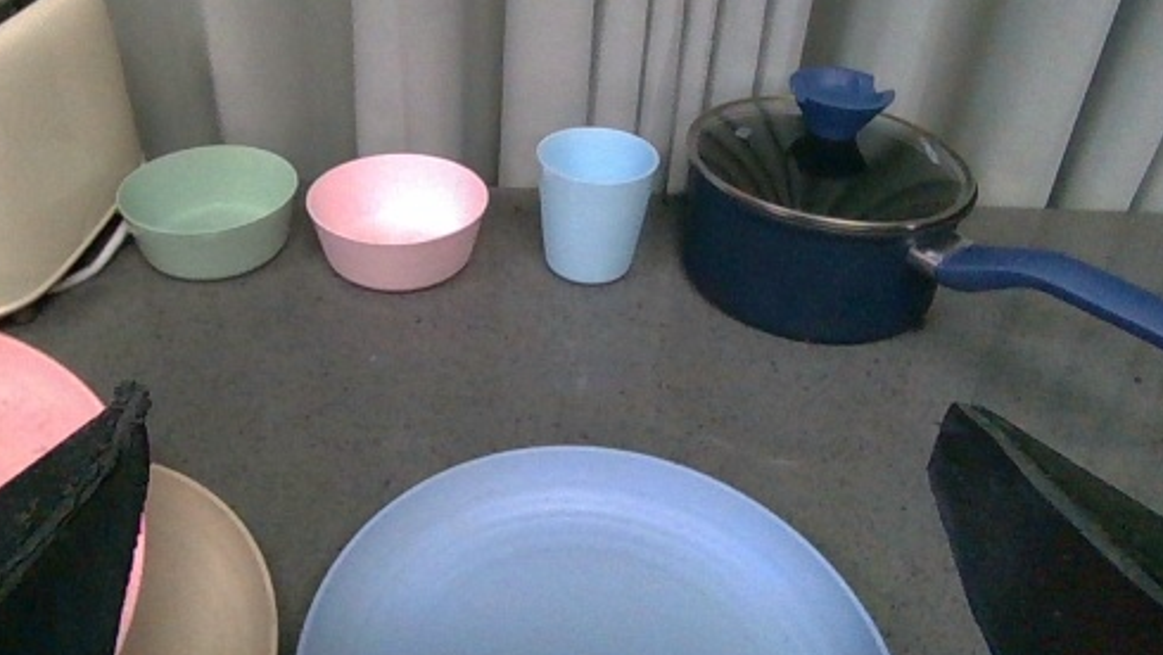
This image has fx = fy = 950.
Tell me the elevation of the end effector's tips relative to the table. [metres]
About 0.275 metres
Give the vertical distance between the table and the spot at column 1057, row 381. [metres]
About 0.000 metres
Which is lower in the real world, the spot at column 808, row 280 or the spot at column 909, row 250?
The spot at column 808, row 280
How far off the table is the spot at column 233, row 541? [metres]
About 0.030 metres
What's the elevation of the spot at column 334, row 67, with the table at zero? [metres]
About 0.078 metres
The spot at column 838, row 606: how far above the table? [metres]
About 0.023 metres
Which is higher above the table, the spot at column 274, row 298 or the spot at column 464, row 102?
The spot at column 464, row 102
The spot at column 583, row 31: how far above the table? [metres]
About 0.120 metres
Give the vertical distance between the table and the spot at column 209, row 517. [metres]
About 0.030 metres
